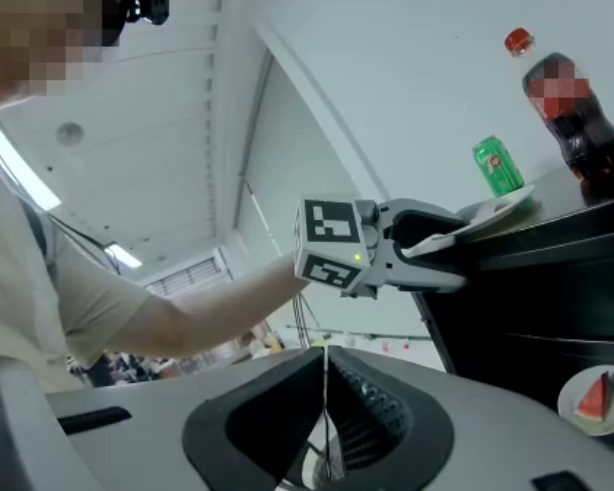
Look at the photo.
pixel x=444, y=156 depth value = 0.52 m.
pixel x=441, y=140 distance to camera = 0.50 m.
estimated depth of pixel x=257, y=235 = 2.99 m.
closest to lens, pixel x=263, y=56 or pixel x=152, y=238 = Pixel x=263, y=56.
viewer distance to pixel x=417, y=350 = 1.12 m.
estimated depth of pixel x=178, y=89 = 1.51 m.
